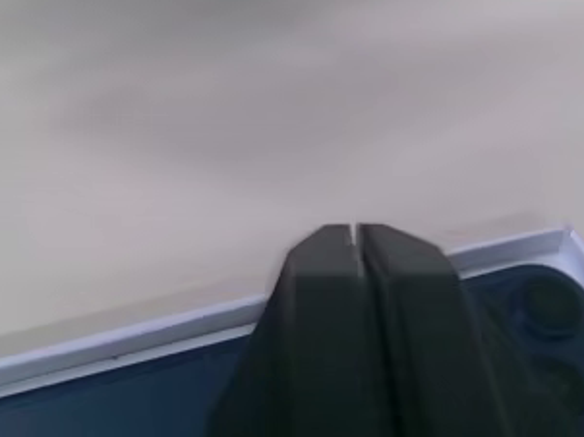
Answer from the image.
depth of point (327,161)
Approx. 21.5 centimeters.
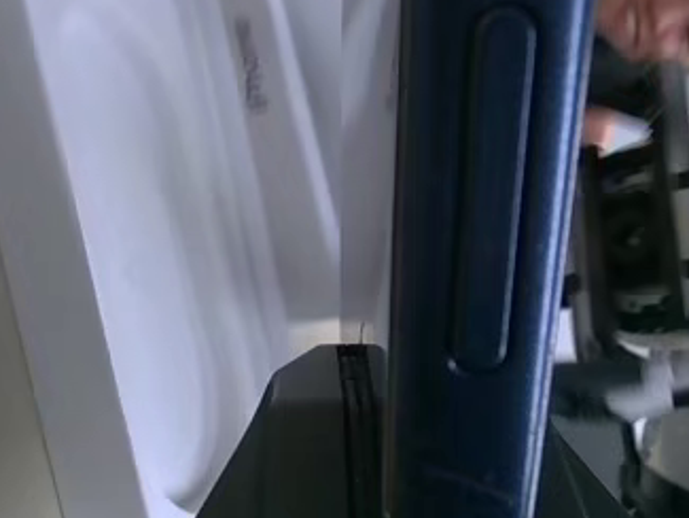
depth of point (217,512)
Approx. 6.6 centimeters.
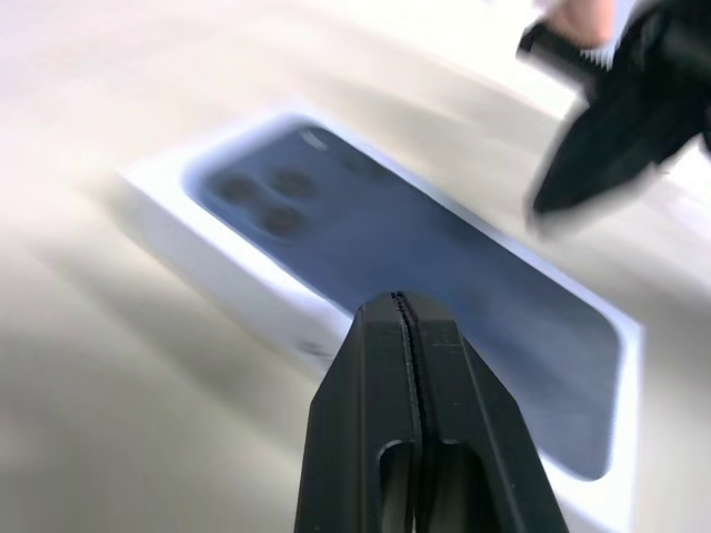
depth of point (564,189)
Approx. 13.5 centimeters.
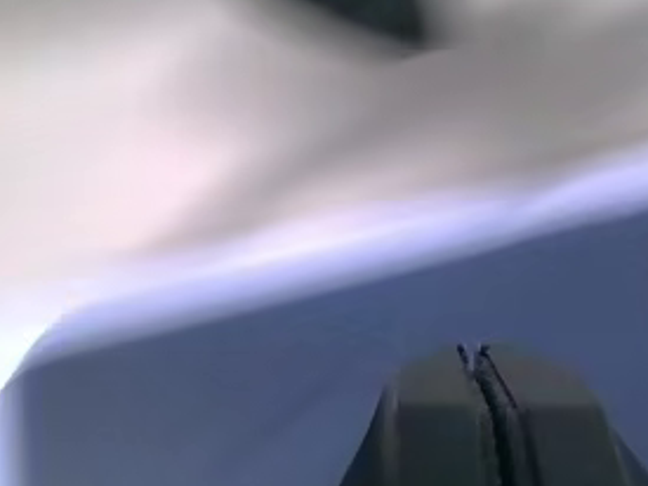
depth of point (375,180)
Approx. 20.4 centimeters.
